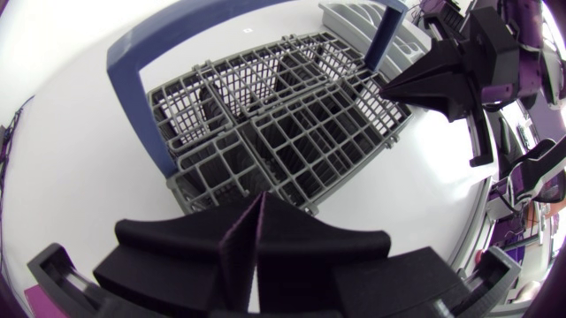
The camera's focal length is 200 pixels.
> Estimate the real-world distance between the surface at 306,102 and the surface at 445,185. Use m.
0.33 m
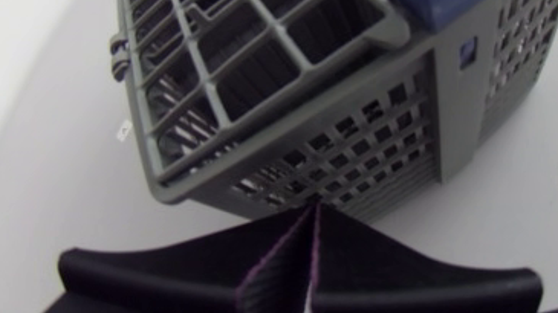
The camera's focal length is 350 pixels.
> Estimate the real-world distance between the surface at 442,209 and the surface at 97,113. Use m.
0.32 m
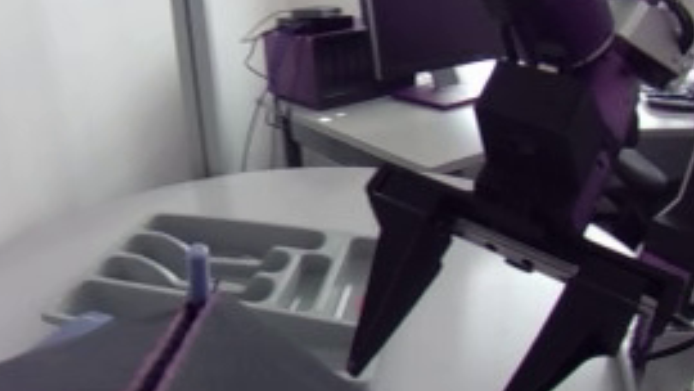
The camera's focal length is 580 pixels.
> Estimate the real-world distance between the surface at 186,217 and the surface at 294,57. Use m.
0.83 m
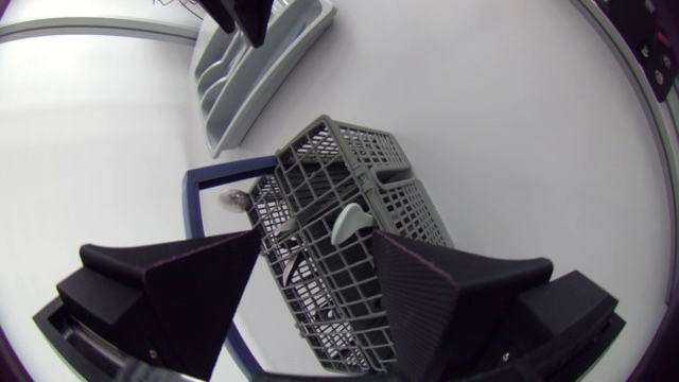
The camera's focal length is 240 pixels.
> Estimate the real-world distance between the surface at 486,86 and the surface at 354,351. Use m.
0.28 m
